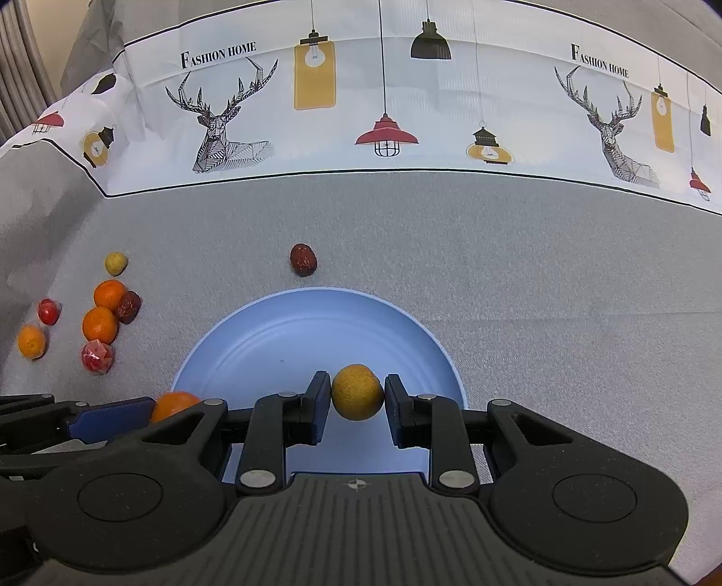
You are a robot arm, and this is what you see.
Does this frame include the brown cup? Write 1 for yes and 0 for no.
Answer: 0
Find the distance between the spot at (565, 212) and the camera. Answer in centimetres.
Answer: Roughly 32.8 centimeters
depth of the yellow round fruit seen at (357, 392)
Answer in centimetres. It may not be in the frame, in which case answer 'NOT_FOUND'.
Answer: Roughly 13.3 centimeters
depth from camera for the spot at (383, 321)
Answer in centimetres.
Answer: Roughly 24.1 centimeters
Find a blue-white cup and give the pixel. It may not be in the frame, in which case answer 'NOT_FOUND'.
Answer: NOT_FOUND
